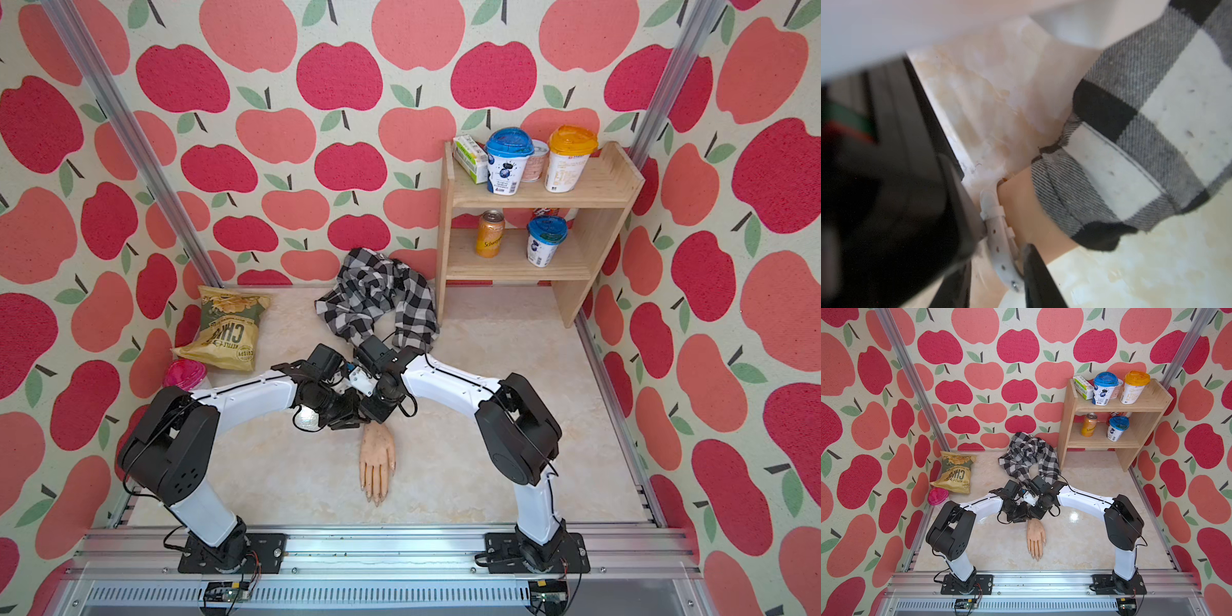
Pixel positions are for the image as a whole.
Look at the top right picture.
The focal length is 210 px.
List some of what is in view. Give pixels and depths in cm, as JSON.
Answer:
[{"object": "checked sleeve", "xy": [1150, 137], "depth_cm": 9.1}]

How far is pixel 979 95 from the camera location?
141 millimetres

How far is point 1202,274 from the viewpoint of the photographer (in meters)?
0.164

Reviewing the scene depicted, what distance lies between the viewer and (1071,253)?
0.528ft

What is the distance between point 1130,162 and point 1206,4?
5.7 centimetres

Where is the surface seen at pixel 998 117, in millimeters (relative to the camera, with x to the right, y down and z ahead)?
(-20, -24, 144)

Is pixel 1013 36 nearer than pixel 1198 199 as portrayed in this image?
No

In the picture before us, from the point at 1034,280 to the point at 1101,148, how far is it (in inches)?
2.20

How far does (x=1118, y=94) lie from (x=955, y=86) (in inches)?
3.97

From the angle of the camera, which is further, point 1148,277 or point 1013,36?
point 1148,277

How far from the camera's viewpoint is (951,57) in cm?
13.7

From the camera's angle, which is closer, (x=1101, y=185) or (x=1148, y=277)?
(x=1101, y=185)

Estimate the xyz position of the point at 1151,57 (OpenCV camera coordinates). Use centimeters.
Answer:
(4.6, -3.4, 8.7)

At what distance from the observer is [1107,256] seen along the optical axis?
161 mm

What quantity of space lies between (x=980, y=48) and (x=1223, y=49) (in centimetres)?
11.6

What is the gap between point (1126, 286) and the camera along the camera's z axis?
165 millimetres

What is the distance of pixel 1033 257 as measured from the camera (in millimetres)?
91

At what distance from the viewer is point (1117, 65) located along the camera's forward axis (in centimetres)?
9.2
